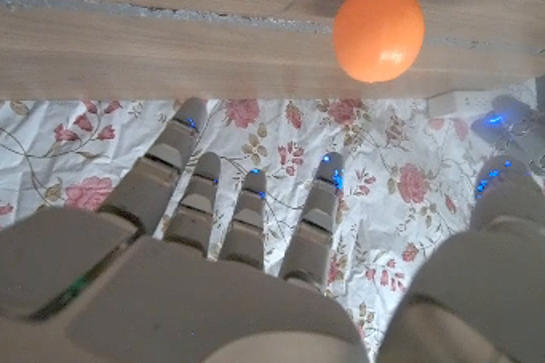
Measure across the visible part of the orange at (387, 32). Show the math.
Physical size ≈ 7.2 cm
Endpoints: (333, 32), (424, 32)
Size in the image = 424 − 333 = 91 px
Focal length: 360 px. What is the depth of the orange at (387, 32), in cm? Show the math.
Depth = focal length × physical size / size in the image = 360 × 7.2 / 91 = 28.5 cm
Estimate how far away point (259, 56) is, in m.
0.420
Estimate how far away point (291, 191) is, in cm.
61.2
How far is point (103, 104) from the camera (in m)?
0.505
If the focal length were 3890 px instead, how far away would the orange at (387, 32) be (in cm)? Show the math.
Depth = focal length × physical size / size in the image = 3890 × 7.2 / 91 = 307.8 cm
